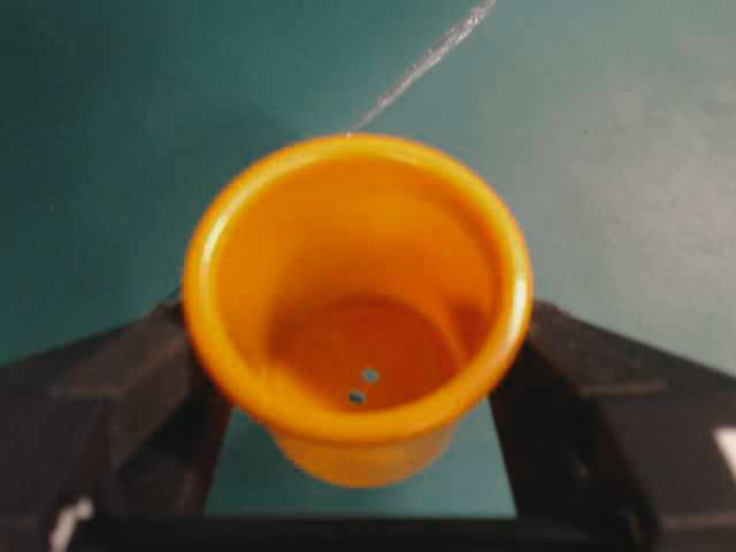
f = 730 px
How far into the scene is the surface at (121, 90), counting from the camera, in millimeters? Just the number.
=> 220
Which one is more distant from the lens: the surface at (495, 419) or the surface at (193, 59)?
=> surface at (193, 59)
I want to know how far the surface at (465, 453) is from the camera. Use millimeters. Just the number.
=> 178
What's the as-the-crow-flies distance from the surface at (193, 59) to the surface at (121, 90), in millimeters? Just the number.
=> 24
Estimate depth: the surface at (22, 374). Use millimeters. Just the number.
=> 102
For my depth test, please say which of the surface at (230, 366) and the surface at (144, 301) is the farther object.
=> surface at (144, 301)
Please determine how far apart the surface at (465, 453) and the surface at (22, 374) are. Use millimeters. Just the number.
=> 110
Let me check the distance from the surface at (495, 419) to the surface at (230, 366). Use millimeters. Just the number.
=> 57
